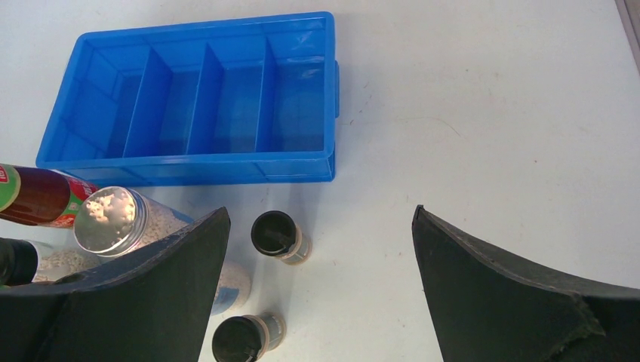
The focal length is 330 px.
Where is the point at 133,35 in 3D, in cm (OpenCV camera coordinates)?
(-25.0, -19.3, 42.4)

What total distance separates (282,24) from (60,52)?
422mm

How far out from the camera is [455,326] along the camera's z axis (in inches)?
4.02

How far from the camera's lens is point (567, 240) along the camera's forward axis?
357 mm

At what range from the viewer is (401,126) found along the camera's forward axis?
0.427 metres

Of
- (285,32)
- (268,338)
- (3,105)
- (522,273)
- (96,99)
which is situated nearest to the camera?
(522,273)

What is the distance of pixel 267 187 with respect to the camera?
419 mm

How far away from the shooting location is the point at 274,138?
439 mm

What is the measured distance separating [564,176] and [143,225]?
0.451 metres

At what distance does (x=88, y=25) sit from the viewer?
56.2 centimetres

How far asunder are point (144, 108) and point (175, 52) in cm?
9.3

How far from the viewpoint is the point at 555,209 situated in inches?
14.55

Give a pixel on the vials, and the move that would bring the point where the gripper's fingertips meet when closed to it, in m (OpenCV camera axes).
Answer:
(278, 235), offset (-0.038, 0.032, 0.140)

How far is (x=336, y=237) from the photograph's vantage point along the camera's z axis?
387 mm

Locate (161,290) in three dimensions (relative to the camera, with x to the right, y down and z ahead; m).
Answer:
(-0.043, 0.029, 0.087)

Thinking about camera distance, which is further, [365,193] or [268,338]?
[365,193]

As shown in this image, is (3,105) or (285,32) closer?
(285,32)

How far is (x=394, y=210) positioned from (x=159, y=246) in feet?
1.058
